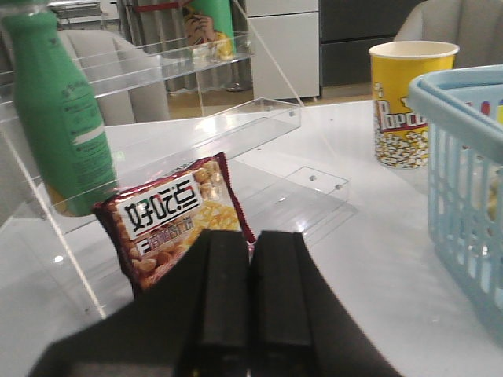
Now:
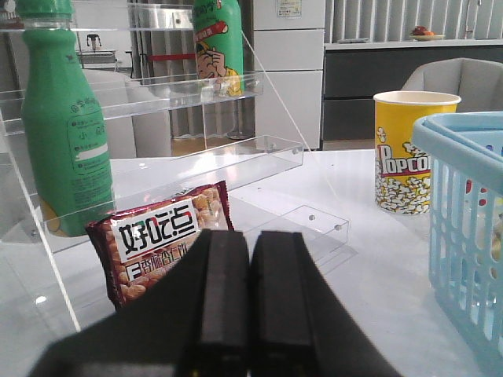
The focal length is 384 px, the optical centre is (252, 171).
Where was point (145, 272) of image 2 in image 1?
[154, 246]
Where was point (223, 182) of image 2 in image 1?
[222, 153]
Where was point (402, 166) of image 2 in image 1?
[401, 121]
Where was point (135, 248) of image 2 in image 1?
[142, 225]
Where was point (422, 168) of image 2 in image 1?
[421, 122]
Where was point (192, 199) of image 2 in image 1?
[193, 173]
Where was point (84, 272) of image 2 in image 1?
[95, 244]
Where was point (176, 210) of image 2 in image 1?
[178, 186]
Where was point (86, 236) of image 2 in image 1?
[94, 216]
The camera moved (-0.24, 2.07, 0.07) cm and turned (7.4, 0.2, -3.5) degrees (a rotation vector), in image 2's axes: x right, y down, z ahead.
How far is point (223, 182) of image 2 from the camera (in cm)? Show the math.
Same point in image 1: (222, 153)
Lens distortion: small
With the camera's turn undone = (222, 153) rotated by (-7.4, -0.2, 3.5) degrees = (220, 201)
Shift in y = 201 - 182 = 19 px
Pixels from centre = 201 - 171 = 30 px
Depth = (focal length * move down - pixels from centre * move ahead) / shift = (384 * 2.07 - 30 * 0.07) / 19 = (794.88 - 2.1) / 19 = 792.78 / 19 = 41.7 cm
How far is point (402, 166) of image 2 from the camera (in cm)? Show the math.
Same point in image 1: (401, 121)
Lens distortion: small
With the camera's turn undone = (401, 121) rotated by (-7.4, -0.2, 3.5) degrees = (400, 180)
Shift in y = 180 - 166 = 14 px
Pixels from centre = 180 - 171 = 9 px
Depth = (focal length * move down - pixels from centre * move ahead) / shift = (384 * 2.07 - 9 * 0.07) / 14 = (794.88 - 0.63) / 14 = 794.25 / 14 = 56.7 cm
